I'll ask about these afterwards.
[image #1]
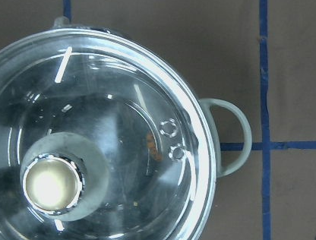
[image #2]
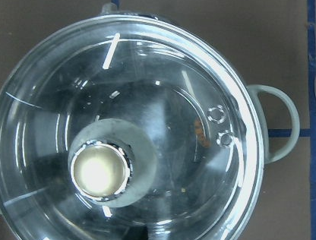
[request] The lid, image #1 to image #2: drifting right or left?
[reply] right
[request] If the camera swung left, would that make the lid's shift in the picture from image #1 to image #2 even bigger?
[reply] yes
